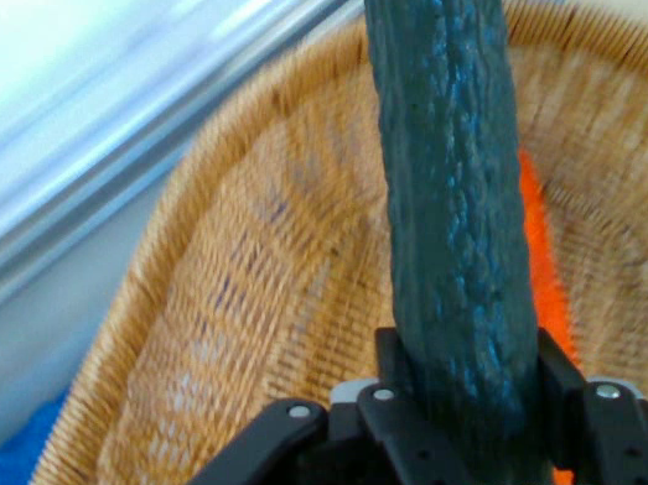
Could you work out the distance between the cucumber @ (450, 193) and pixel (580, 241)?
21.0 cm
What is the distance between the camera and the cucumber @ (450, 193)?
15.0 cm
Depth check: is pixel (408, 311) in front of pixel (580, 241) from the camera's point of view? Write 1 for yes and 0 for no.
1
